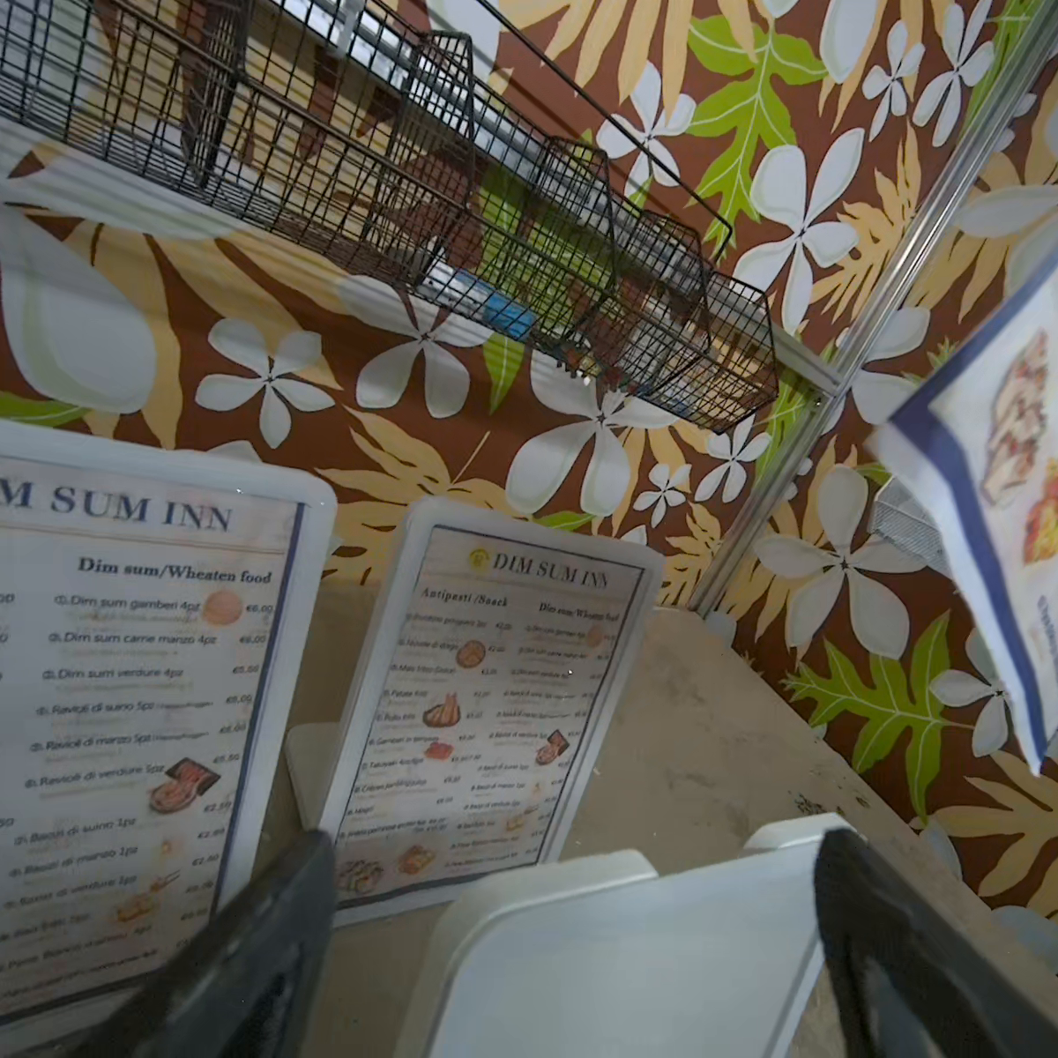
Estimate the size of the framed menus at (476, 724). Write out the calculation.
True span ≈ 21.7 cm
Edge pixels: (419, 905), (540, 526)
Span in the image = sqrt((540 - 419)^2 + (905 - 526)^2) = 398 px
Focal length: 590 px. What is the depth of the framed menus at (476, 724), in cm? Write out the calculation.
Distance = focal length * true span / span in the image = 590 * 21.7 / 398 = 32.2 cm
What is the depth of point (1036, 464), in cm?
12.4
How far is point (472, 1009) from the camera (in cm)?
12.5
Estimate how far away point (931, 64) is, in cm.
68.3
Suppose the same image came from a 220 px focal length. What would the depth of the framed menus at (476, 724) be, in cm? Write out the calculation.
Distance = focal length * true span / span in the image = 220 * 21.7 / 398 = 12.0 cm
